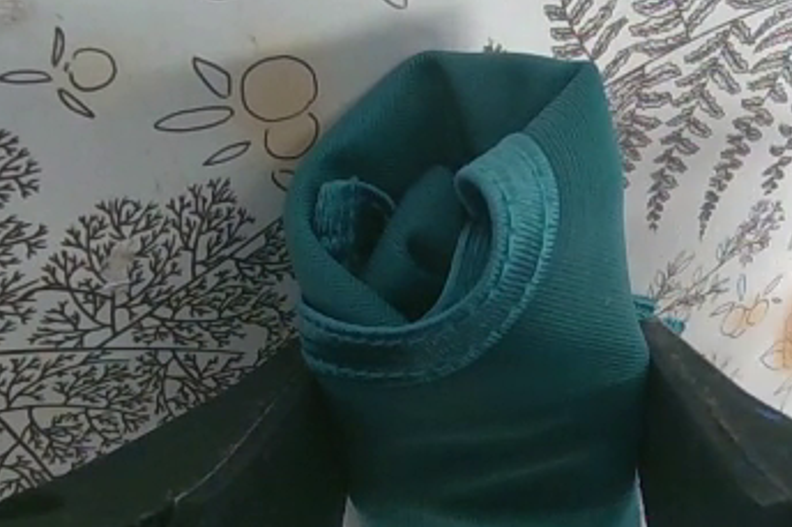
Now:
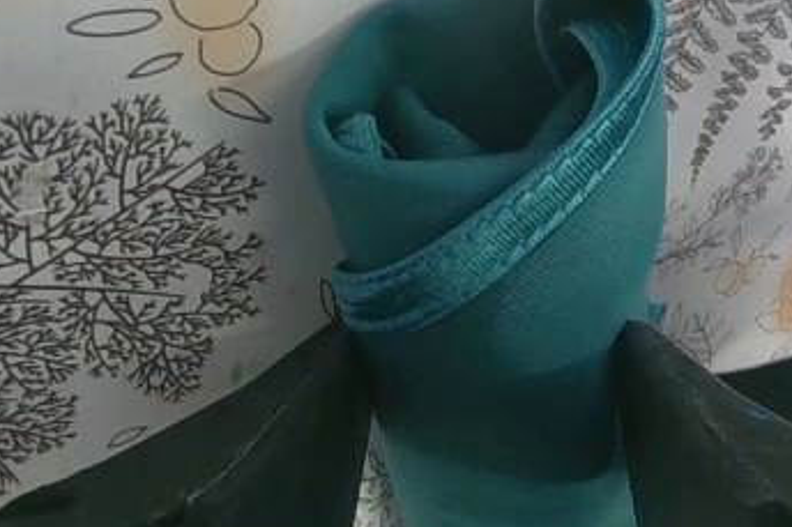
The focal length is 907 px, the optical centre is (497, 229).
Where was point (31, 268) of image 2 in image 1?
[113, 331]
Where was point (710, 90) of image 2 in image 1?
[716, 152]
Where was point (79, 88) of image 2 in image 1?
[162, 175]
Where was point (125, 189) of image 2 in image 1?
[197, 261]
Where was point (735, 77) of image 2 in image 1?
[739, 138]
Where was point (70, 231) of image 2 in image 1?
[148, 298]
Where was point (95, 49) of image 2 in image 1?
[177, 142]
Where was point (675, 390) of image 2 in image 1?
on the gripper
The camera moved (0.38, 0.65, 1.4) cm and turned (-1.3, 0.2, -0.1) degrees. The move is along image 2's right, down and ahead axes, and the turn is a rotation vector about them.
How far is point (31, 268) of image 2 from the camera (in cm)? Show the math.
Same point in image 1: (113, 331)
Lens distortion: small
Without the rotation = (113, 331) rotated by (1.3, -0.2, 0.1) degrees = (110, 310)
Disparity in x = 110 − 31 = 79 px
Pixels from centre = 110 − 497 = -387 px
Depth = (focal length × move right − pixels from centre × move ahead) / disparity = (907 × 0.38 − (-387) × 1.4) / 79 = (344.66 − (-541.8)) / 79 = 886.46 / 79 = 11.2 cm
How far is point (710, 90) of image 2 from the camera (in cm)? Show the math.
Same point in image 1: (716, 152)
Lens distortion: small
Without the rotation = (716, 152) rotated by (1.3, -0.2, 0.1) degrees = (713, 132)
Disparity in y = 132 − 90 = 42 px
Pixels from centre = 132 − 229 = -97 px
Depth = (focal length × move down − pixels from centre × move ahead) / disparity = (907 × 0.65 − (-97) × 1.4) / 42 = (589.55 − (-135.8)) / 42 = 725.35 / 42 = 17.3 cm
